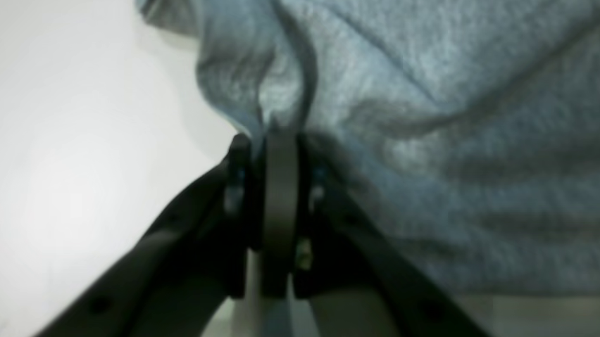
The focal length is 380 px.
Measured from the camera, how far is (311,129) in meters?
0.114

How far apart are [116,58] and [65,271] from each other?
8.1cm

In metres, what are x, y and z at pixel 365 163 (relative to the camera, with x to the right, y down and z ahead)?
(0.019, -0.001, 0.116)

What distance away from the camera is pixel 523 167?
12.0 centimetres

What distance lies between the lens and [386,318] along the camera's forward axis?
64 mm

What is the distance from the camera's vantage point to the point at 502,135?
118mm

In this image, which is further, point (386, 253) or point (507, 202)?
point (507, 202)

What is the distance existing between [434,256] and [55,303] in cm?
13.7

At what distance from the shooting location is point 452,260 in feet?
0.396

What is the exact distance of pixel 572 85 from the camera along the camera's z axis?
0.120 metres

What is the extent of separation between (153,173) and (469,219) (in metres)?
0.107

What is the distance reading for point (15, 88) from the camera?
0.129m

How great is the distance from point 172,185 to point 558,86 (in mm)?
128

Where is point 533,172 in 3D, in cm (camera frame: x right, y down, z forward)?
(7.1, 0.1, 12.1)

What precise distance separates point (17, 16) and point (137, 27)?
42mm

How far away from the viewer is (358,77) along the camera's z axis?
11.1 centimetres

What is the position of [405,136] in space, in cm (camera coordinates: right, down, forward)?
(3.1, -0.9, 11.6)

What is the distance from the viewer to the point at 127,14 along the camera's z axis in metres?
0.130

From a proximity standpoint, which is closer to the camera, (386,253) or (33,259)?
(386,253)

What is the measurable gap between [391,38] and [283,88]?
0.035 m
